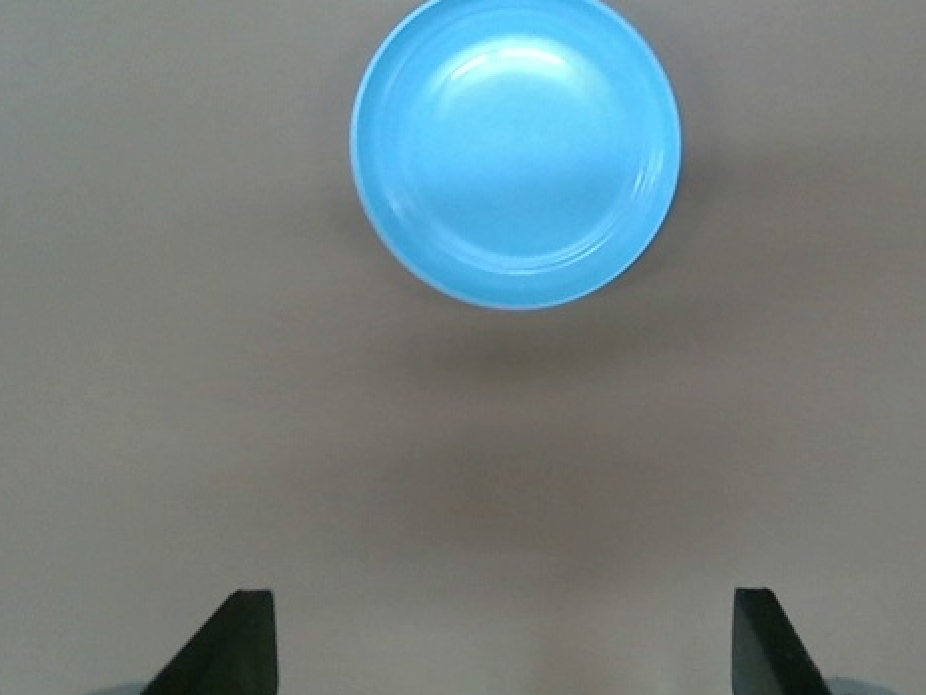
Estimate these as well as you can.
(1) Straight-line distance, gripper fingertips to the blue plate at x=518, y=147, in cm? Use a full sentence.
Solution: The Euclidean distance from the gripper fingertips to the blue plate at x=518, y=147 is 35 centimetres.
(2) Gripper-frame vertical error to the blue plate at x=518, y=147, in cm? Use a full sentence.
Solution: The up/down offset of the blue plate at x=518, y=147 from the tool axis, in the end effector's frame, is 14 centimetres up.
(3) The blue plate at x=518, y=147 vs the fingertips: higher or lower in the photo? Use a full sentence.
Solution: The blue plate at x=518, y=147 is higher in the photo.
